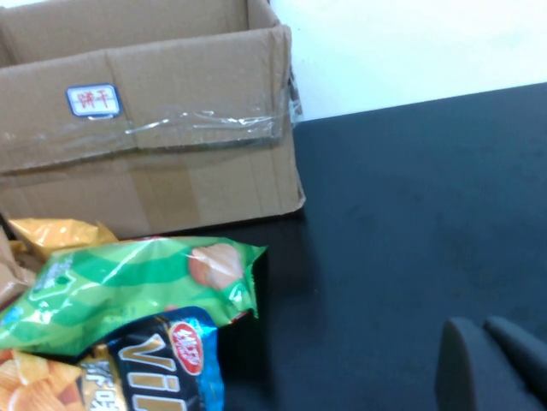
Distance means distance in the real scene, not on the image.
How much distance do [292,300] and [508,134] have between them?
1.030ft

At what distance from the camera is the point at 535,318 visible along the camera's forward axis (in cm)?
35.5

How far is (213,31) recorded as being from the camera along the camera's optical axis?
0.569 metres

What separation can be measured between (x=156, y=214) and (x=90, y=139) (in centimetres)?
9.5

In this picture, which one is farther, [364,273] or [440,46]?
[440,46]

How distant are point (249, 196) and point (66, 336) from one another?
0.210 meters

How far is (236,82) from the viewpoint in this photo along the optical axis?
0.401m

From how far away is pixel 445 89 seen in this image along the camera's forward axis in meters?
0.649

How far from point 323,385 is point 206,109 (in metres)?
0.225

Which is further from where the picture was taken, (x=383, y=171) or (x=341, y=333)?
(x=383, y=171)

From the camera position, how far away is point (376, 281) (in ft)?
1.322

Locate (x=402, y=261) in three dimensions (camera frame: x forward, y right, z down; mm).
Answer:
(416, 105, 35)

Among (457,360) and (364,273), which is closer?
(457,360)

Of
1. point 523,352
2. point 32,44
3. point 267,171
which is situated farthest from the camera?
point 32,44

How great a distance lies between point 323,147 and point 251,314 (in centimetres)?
24.8

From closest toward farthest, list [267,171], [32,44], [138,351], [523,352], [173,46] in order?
[523,352], [138,351], [173,46], [267,171], [32,44]

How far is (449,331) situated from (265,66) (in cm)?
32.0

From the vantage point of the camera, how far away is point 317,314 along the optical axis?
38.5cm

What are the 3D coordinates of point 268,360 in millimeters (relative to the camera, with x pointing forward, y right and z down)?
(358, -2, 98)

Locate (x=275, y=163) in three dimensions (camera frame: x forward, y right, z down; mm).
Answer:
(458, 3, -48)

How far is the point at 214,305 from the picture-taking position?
1.127 ft

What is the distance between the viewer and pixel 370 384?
331mm

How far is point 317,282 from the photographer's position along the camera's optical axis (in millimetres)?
412
